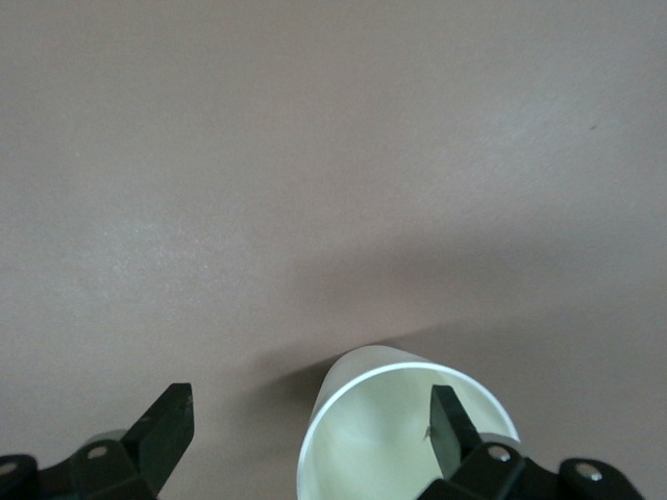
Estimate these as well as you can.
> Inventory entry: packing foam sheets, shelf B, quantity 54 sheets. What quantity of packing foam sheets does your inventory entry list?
54 sheets
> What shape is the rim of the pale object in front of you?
Round
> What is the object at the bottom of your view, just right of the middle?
It is a white cup.
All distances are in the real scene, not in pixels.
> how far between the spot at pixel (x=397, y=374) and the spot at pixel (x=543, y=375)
0.082 meters
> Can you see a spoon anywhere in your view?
No, there is no spoon in view.
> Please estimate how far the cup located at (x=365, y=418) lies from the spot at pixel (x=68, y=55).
0.248 meters
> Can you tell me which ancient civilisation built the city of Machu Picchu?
The Inca civilisation built Machu Picchu.
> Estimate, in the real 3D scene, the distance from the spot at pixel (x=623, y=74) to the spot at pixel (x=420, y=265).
0.161 meters
